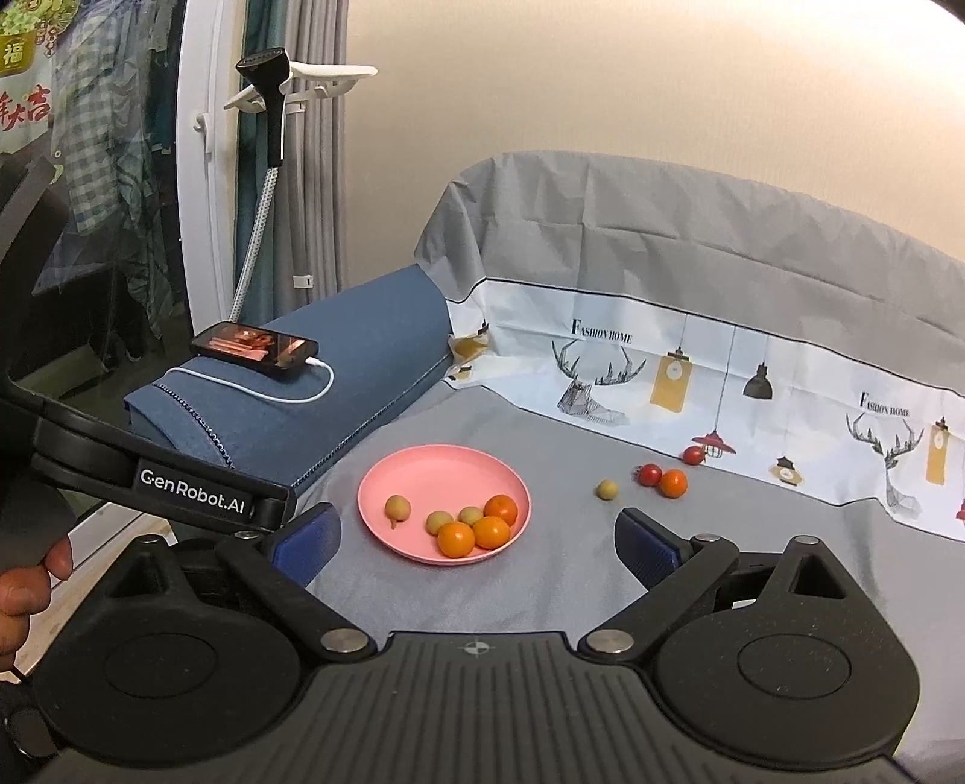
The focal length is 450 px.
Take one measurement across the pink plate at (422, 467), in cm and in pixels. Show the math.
Real size ≈ 19.6 cm
Edges: (357, 505), (531, 505)
Size in the image = 531 − 357 = 174 px
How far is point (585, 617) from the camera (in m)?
0.396
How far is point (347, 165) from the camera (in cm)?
109.0
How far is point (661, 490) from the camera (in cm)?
57.3
